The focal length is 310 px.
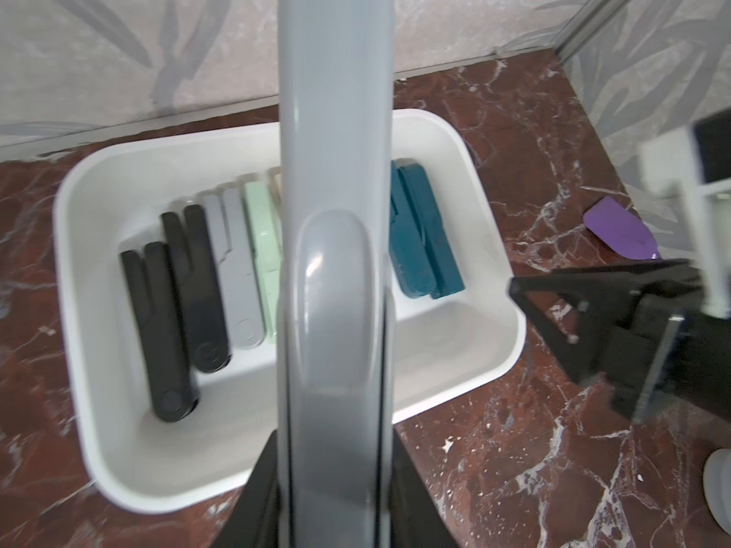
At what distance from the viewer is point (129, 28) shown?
239 millimetres

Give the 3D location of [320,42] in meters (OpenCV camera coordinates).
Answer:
(-0.009, -0.043, 0.060)

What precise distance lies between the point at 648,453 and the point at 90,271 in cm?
60.4

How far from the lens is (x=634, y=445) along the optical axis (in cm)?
39.4

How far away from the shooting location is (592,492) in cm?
36.4

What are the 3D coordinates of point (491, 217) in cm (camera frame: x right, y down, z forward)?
(11.9, -5.1, 31.0)

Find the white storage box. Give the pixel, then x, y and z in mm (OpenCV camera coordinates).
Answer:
[62, 236], at (-216, -25, 197)

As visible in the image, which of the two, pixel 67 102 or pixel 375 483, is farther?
pixel 67 102

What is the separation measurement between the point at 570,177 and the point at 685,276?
320 mm

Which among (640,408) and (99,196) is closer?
(640,408)

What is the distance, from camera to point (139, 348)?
0.25 metres

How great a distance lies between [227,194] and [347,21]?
0.848 ft

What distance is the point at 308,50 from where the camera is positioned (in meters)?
0.06

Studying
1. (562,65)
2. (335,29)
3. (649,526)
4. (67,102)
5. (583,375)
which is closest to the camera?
(335,29)

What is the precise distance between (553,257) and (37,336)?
0.56 metres

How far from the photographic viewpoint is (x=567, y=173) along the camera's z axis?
46.0 cm

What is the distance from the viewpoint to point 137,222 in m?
0.27

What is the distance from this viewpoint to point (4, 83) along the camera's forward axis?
22.9 centimetres

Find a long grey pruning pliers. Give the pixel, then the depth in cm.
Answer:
[334,191], 6.4 cm
